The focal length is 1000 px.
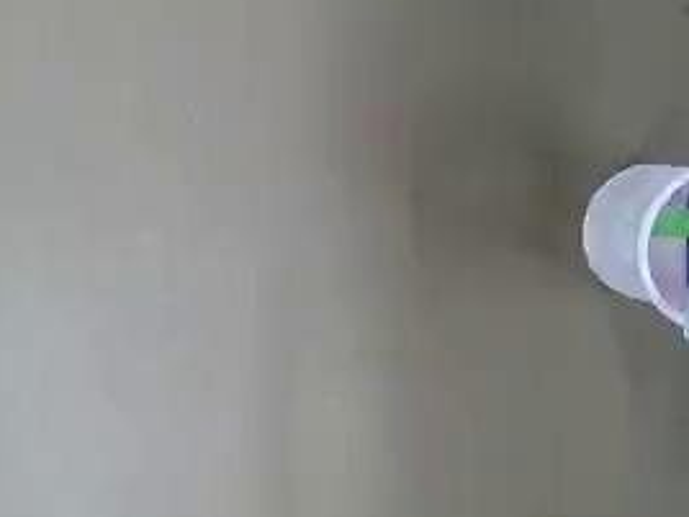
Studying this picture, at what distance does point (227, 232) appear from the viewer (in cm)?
59.6

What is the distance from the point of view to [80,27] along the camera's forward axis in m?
0.572

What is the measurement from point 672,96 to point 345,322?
23.7 centimetres

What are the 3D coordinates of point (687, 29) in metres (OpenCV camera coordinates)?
(0.201, -0.135, 0.615)

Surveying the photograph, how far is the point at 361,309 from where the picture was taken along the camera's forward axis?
0.610 m

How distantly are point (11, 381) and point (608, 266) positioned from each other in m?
0.359

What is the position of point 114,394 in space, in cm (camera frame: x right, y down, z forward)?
(-14.1, 8.3, 59.8)

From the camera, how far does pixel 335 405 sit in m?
0.615

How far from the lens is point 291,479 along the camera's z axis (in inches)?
24.29

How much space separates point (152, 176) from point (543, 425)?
0.285m

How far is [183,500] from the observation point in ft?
2.003

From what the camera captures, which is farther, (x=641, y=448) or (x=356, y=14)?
(x=641, y=448)

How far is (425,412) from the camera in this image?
0.622 metres

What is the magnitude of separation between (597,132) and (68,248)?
0.324m

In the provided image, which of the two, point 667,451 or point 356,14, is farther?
point 667,451

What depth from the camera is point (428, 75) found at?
0.600 metres

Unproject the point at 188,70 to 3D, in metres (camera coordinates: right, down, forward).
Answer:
(-0.092, -0.110, 0.582)

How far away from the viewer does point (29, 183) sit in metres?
0.579

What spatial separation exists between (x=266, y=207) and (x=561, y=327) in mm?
196

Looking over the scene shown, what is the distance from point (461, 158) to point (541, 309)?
0.346ft
